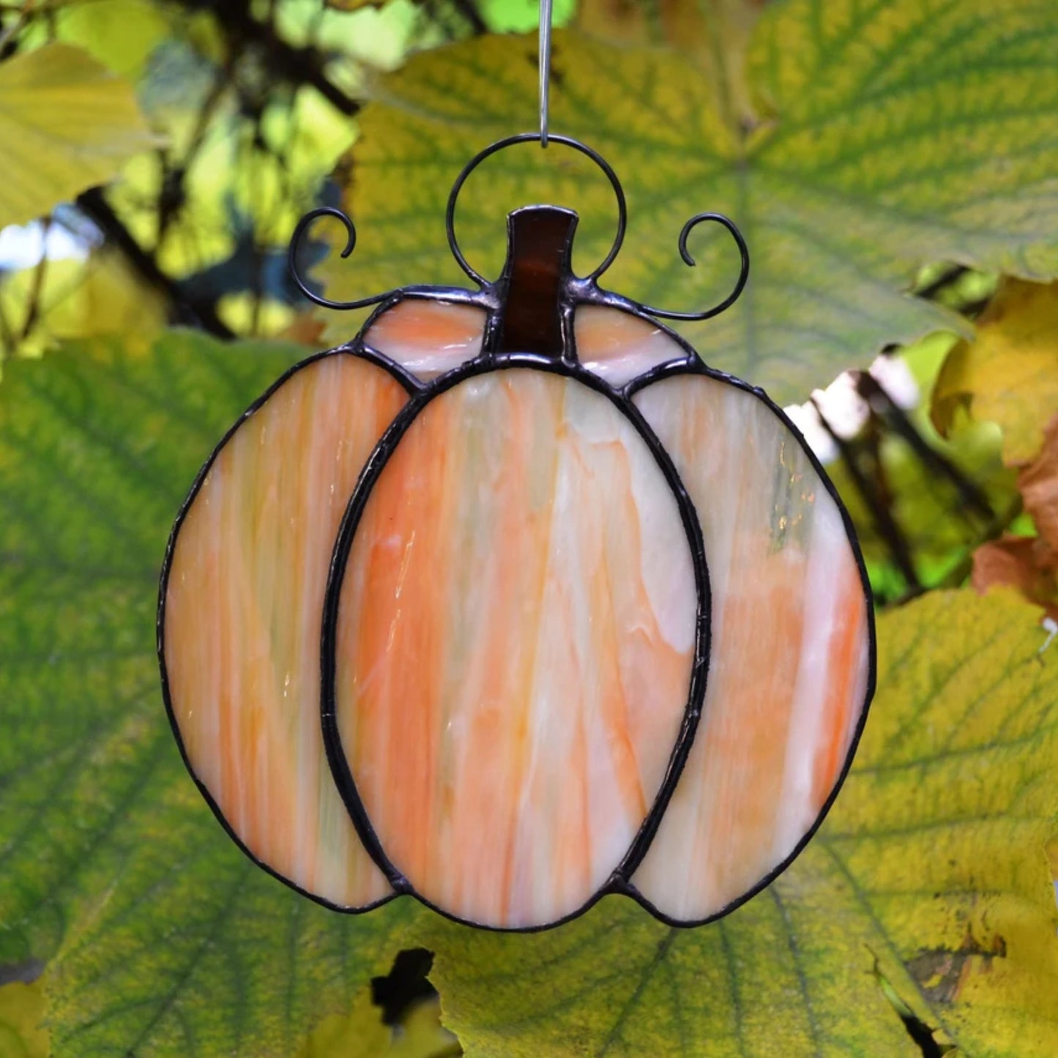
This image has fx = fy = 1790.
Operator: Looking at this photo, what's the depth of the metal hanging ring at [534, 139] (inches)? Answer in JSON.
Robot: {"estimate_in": 12.8}
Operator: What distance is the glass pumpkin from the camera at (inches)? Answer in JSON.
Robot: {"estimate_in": 12.8}
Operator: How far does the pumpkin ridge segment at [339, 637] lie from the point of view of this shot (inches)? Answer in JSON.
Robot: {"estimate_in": 13.0}
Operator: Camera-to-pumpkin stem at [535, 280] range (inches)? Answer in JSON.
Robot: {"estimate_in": 12.8}
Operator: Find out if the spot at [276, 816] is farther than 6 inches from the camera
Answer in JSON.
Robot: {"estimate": true}
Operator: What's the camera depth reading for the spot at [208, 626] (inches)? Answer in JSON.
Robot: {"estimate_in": 13.2}
